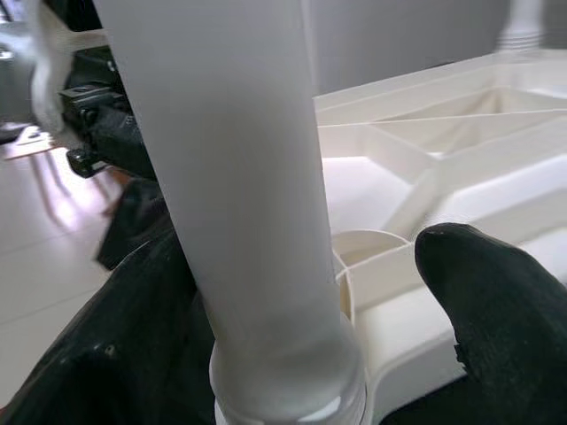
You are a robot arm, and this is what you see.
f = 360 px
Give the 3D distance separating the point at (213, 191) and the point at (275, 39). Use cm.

approximately 2.9 centimeters

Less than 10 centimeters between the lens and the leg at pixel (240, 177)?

yes

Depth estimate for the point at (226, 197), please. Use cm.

approximately 6.8 centimeters

